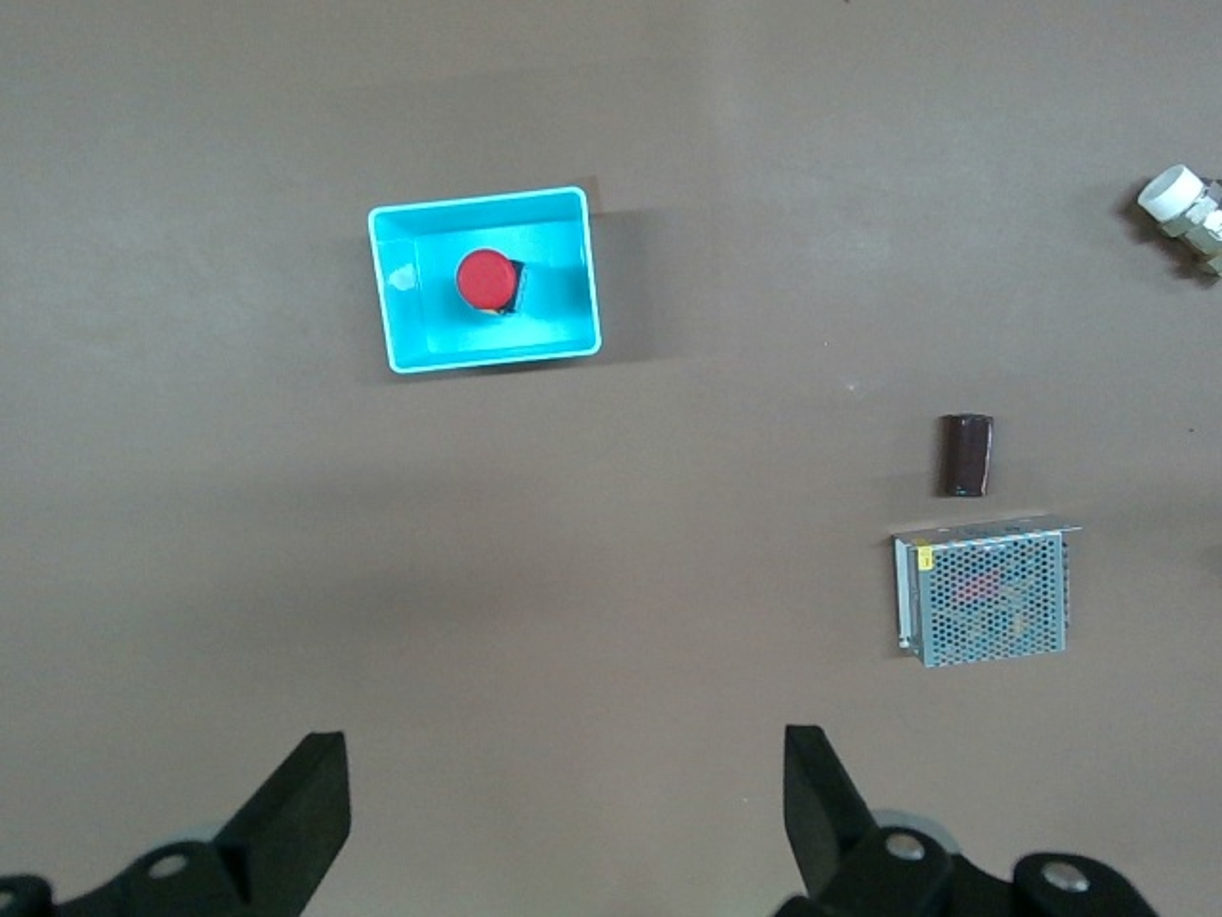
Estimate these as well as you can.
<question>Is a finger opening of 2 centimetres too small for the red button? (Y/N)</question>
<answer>Y</answer>
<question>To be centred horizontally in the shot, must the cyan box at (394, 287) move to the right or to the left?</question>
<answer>right</answer>
